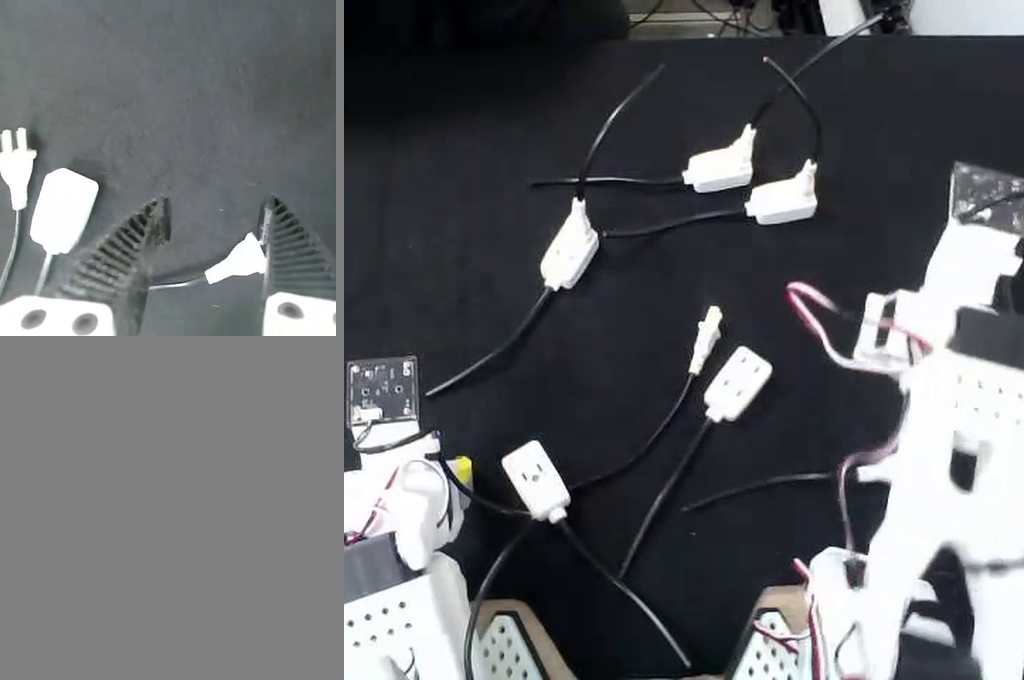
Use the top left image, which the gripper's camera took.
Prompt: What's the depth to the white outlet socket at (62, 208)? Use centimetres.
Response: 19.9

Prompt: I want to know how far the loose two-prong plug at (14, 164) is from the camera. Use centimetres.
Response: 20.4

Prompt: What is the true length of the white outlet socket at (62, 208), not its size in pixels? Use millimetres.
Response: 57

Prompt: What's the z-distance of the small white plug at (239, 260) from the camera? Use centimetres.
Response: 21.4

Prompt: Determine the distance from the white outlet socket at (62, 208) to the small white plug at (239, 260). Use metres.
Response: 0.119

